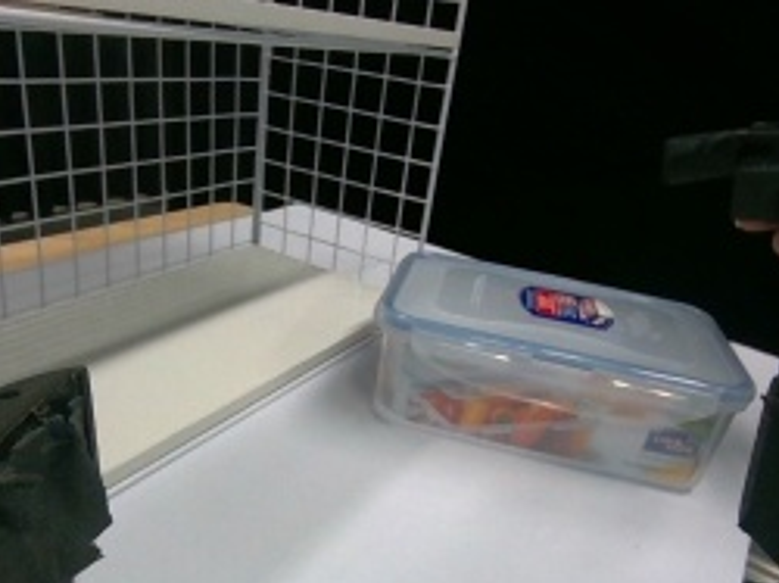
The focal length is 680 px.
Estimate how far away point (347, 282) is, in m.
0.533
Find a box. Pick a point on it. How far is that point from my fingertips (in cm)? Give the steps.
Where the fingertips would meet: pixel (416, 419), depth: about 11.4 cm
Box: pixel (584, 375), depth: about 33.3 cm
Forward = object depth - fingertip depth = 33.3 - 11.4 = 21.9 cm
Right of the fingertips: about 10.2 cm
Down from the fingertips: about -0.7 cm
Straight-line distance = sqrt(forward^2 + right^2 + down^2) = sqrt(21.9^2 + 10.2^2 + (-0.7)^2) = 24.2 cm
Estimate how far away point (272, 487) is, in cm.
32.0
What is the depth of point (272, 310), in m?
0.472
